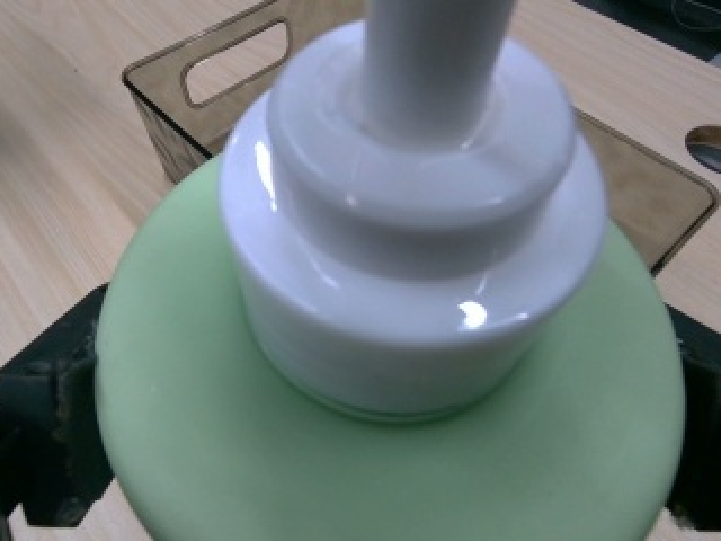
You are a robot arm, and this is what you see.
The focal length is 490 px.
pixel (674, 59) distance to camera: 40.5 cm
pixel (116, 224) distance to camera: 29.6 cm
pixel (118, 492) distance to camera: 21.5 cm
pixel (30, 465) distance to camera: 6.1 cm
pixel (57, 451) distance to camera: 6.0 cm
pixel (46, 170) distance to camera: 31.8 cm
